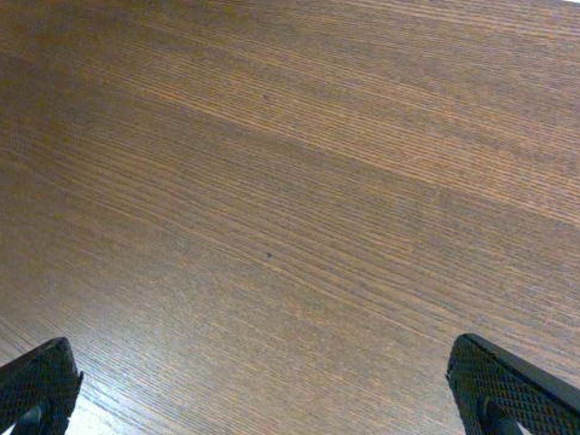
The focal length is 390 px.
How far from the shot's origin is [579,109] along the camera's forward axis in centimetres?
27.8

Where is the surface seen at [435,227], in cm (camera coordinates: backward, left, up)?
(-28.9, -10.4, -0.7)

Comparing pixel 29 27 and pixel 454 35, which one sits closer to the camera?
pixel 454 35

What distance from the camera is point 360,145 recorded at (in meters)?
0.304

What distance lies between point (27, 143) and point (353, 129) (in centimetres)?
31.2

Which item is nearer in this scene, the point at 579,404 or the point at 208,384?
the point at 579,404

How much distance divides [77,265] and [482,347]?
348 mm

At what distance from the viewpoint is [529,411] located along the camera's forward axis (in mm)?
70

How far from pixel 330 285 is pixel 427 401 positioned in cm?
10.4

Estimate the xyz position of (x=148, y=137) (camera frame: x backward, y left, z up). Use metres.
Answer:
(-0.342, 0.126, 0.071)

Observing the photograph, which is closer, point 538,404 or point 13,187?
point 538,404

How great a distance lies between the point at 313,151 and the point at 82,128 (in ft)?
0.721

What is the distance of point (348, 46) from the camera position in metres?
0.313

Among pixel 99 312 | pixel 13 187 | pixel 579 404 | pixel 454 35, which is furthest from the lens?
pixel 13 187

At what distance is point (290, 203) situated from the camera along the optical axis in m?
0.311

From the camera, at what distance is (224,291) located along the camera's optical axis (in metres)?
0.315

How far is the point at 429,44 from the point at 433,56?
0.033ft

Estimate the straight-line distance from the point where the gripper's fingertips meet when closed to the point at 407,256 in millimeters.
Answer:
216

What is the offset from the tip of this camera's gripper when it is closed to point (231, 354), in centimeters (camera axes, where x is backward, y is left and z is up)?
(-21.4, 4.1, -7.5)

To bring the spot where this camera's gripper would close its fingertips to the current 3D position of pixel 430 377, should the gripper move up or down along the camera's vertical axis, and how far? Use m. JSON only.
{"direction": "down", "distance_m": 0.079}

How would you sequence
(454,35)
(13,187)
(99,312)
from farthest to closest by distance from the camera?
1. (13,187)
2. (99,312)
3. (454,35)

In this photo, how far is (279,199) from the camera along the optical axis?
0.313m

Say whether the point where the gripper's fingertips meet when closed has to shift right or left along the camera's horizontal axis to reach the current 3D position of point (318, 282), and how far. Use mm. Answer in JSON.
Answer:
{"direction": "right", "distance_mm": 27}

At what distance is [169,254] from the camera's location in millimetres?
327

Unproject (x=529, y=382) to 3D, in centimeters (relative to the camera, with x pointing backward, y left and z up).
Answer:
(-7.1, -4.2, -2.9)

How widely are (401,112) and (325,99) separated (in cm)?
5.9

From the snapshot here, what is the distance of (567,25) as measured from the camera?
28.4 centimetres
